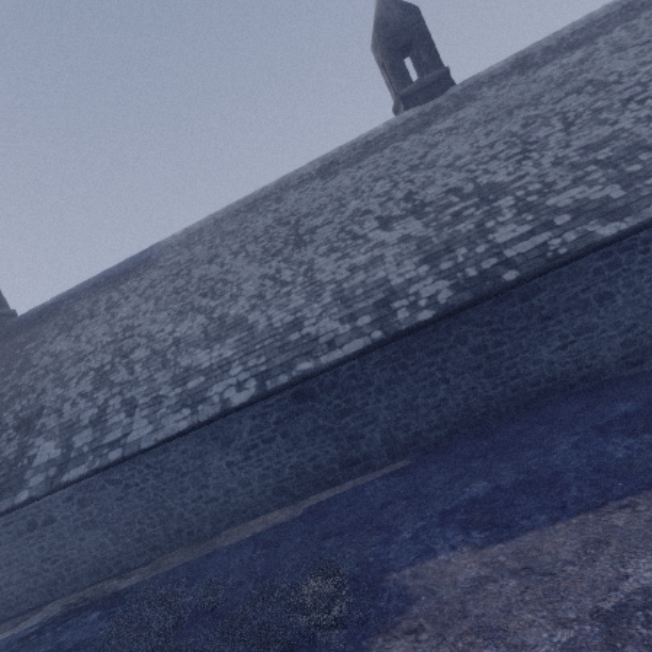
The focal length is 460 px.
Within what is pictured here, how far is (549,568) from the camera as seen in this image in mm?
5925

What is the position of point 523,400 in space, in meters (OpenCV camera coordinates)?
(4.47, 1.75, 11.17)

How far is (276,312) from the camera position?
12784mm

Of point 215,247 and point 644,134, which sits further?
point 215,247

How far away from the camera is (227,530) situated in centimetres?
1142

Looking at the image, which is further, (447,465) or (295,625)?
(447,465)

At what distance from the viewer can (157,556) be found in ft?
37.9

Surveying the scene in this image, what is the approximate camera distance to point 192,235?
17265 mm

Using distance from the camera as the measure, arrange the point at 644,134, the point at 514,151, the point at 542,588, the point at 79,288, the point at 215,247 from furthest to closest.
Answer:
the point at 79,288 > the point at 215,247 > the point at 514,151 > the point at 644,134 > the point at 542,588

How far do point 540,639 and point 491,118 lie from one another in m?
14.6

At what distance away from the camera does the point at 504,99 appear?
16.1 metres

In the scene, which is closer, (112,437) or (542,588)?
(542,588)

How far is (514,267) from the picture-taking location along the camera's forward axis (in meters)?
11.1

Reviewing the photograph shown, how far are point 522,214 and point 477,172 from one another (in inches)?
96.8

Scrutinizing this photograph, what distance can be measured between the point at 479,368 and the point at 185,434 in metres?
7.28

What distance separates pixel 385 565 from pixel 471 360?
5.41 metres

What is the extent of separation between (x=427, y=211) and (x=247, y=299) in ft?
18.4

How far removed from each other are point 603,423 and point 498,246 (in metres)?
4.61

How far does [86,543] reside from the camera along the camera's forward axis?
11.6m

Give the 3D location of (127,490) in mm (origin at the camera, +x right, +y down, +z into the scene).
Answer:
(-5273, 4342, 11487)

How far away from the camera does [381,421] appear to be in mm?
11261

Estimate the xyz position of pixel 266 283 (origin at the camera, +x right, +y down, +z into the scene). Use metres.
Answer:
(-1.82, -1.21, 13.73)

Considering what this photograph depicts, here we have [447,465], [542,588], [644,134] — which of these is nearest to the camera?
[542,588]
